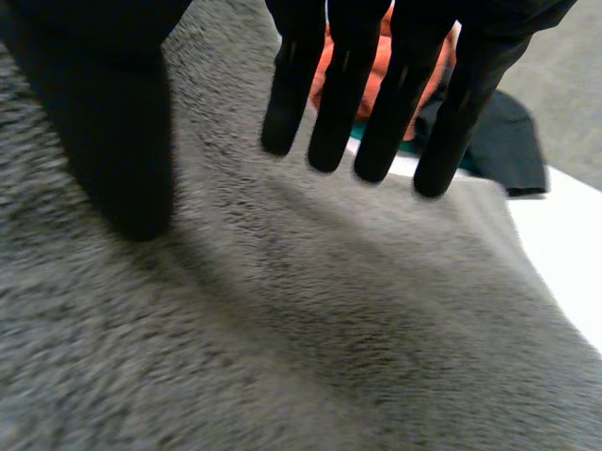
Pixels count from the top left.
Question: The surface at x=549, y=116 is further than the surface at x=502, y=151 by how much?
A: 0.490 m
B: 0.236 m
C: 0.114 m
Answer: B

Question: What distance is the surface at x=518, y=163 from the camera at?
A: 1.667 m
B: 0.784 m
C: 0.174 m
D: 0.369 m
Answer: D

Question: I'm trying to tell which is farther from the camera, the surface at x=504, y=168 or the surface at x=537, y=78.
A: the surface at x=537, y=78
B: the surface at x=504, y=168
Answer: A

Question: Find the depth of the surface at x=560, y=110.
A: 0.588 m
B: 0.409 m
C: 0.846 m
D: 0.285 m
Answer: A

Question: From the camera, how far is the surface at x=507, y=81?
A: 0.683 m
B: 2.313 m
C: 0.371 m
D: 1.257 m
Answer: A

